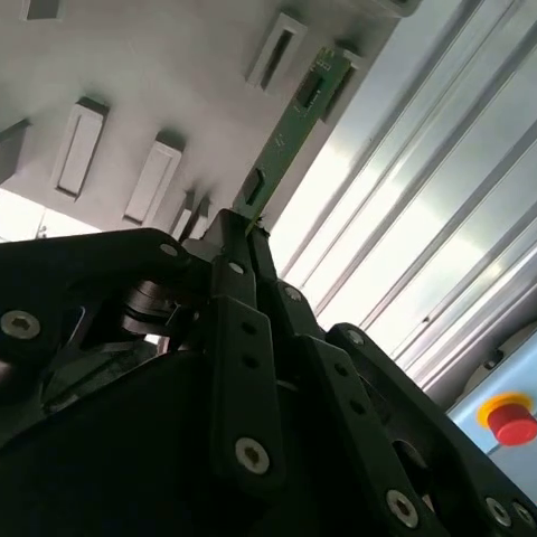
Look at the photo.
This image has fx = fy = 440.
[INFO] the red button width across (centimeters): 2.7
